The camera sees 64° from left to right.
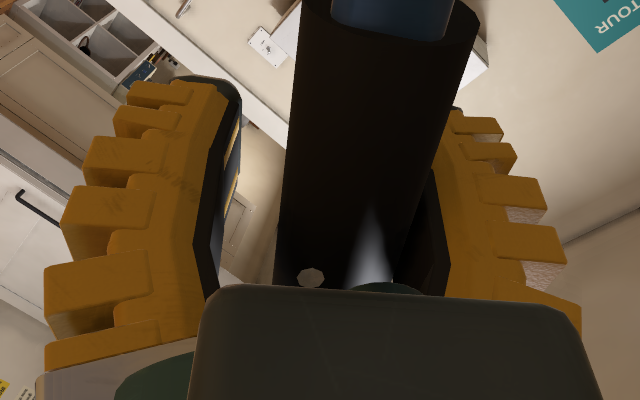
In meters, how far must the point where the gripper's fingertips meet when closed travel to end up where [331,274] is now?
0.033

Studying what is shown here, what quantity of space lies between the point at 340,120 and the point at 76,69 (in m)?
3.523

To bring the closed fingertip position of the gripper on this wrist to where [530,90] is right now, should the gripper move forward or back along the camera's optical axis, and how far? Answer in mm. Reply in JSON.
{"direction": "forward", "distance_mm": 1352}

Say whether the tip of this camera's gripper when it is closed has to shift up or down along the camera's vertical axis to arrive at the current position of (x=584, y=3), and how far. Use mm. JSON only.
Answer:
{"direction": "up", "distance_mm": 492}

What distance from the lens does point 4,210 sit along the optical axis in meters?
2.180

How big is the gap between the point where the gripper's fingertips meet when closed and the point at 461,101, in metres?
1.506

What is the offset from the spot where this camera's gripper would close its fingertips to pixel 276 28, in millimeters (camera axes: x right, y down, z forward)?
(-113, -444, 1226)

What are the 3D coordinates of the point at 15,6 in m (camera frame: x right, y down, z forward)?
(-1.945, -1.236, 3.279)

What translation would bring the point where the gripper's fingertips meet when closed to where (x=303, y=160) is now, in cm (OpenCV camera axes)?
(-0.2, 0.1, -3.4)

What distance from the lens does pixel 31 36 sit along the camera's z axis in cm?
306.7

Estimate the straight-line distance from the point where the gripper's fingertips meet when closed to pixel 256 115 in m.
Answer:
1.606

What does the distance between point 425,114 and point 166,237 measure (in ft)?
0.160

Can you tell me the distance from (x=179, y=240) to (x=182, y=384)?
0.034 m

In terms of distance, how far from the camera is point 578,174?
1628 mm

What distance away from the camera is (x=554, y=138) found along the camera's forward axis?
1564 millimetres

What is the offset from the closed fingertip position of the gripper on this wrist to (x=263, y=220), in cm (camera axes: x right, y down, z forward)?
(-49.1, 18.7, 434.4)

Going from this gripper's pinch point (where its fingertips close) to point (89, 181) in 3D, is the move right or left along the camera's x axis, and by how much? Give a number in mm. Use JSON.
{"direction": "left", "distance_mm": 43}

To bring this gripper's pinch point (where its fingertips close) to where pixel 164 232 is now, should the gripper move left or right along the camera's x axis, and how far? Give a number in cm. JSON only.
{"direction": "left", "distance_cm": 2.6}

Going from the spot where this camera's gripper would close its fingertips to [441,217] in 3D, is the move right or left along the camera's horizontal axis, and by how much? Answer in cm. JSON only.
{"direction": "right", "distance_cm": 2.6}

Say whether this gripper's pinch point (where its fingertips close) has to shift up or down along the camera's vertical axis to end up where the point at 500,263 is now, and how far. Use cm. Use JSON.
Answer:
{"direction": "down", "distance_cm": 2.1}
